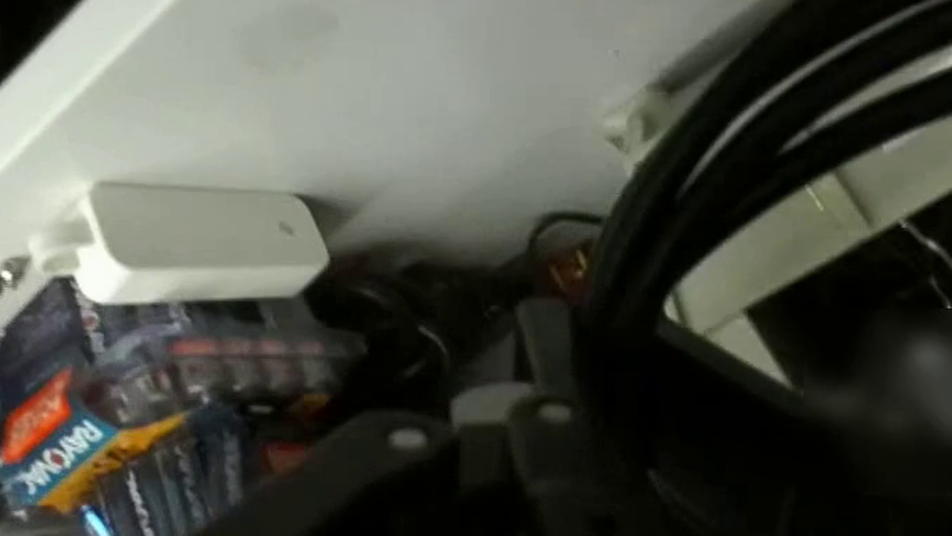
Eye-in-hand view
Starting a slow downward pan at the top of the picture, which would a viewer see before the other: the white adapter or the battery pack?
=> The white adapter.
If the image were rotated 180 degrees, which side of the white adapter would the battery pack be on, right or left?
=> Right.
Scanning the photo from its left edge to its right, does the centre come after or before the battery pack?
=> After.
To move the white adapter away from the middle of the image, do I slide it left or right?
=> Left.
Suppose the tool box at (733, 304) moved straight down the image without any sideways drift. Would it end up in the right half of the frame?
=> Yes.
